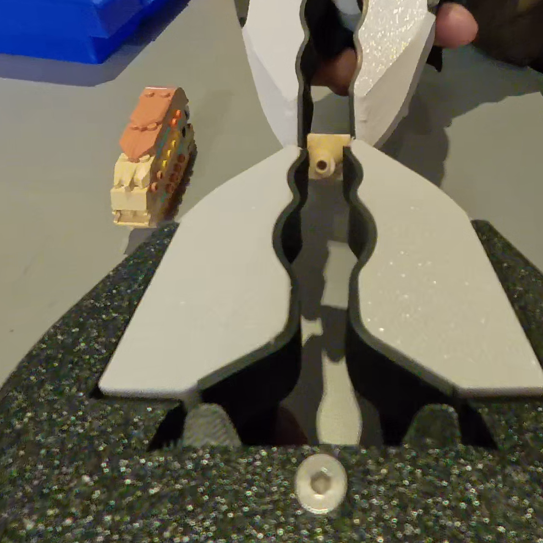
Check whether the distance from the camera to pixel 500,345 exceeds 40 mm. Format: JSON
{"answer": true}

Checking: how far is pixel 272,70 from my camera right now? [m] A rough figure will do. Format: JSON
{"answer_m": 0.15}

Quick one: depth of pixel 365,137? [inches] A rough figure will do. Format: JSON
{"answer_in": 5}

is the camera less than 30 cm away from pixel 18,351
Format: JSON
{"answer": true}

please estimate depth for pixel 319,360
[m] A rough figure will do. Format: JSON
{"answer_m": 0.19}

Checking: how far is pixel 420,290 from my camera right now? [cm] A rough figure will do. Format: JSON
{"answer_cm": 8}

